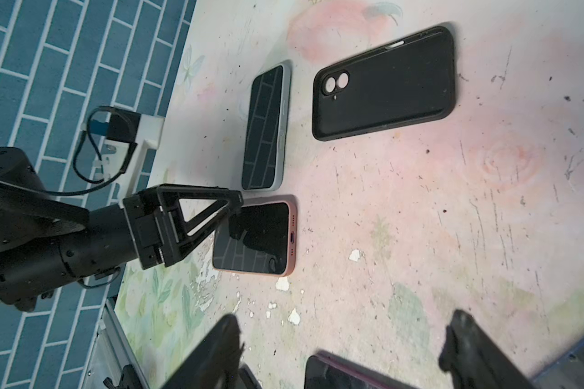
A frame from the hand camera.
(1) how far left-right is the dark phone at (348, 386) relative to the hand
Measure in cm.
Solution: 1.0cm right
(2) in my own camera frame should I move up or down so I'm pointing straight at the dark phone at (348, 386)
A: up
B: down
Solution: B: down
(3) tcp to the dark phone at (348, 386) along the approach axis, how far
A: 5.2cm
B: 7.9cm
Solution: B: 7.9cm
